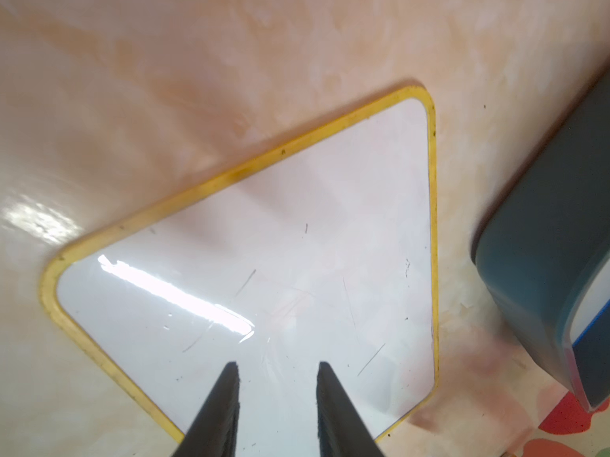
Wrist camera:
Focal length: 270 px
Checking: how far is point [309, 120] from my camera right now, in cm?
12.9
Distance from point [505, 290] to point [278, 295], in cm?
17.6
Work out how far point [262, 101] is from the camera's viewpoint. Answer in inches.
4.5
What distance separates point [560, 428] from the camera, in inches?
25.6
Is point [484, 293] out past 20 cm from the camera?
Yes
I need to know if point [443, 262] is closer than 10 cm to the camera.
No
